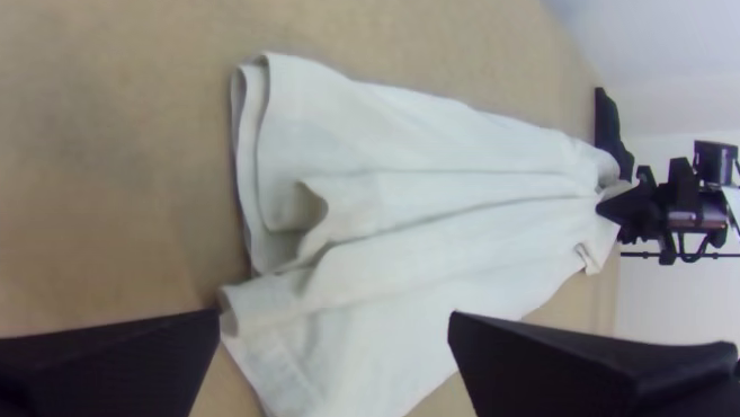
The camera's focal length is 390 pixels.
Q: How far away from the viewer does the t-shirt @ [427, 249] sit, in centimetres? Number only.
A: 21.5
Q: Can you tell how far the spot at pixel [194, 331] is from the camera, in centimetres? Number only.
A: 8.5
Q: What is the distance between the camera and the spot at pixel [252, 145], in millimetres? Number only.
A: 156
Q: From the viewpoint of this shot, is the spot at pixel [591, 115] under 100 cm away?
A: yes
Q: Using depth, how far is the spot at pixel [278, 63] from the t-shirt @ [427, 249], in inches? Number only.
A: 5.0
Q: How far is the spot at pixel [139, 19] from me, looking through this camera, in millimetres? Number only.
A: 122
